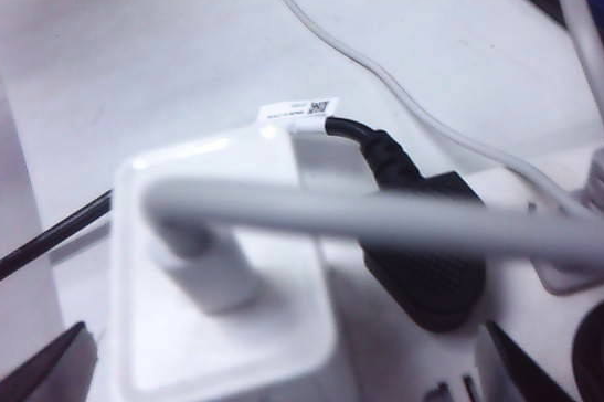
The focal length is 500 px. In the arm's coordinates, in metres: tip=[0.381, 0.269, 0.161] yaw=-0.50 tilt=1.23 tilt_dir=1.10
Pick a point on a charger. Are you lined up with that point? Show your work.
Charger: at (226, 270)
Where the gripper would land if lowered vertically: (286, 330)
Error right in the image ≈ -0.004 m
Error up in the image ≈ -0.002 m
Image right, in the arm's axes = (cos(yaw), sin(yaw)) = (cos(-0.50), sin(-0.50)) = (0.878, -0.479)
Image up, in the arm's axes = (-sin(yaw), cos(yaw)) = (0.479, 0.878)
Move = error right · image right + error up · image up = -0.004 · (0.878, -0.479) + (-0.002) · (0.479, 0.878) = (-0.004, 0.000) m
New position = tip + move = (0.381, 0.269) + (-0.004, 0.000) = (0.377, 0.269) m
Length of the move = √((-0.004)² + 0.000²) = 0.004 m
Lined up (within 0.02 m)? 0.004 < 0.02, so yes
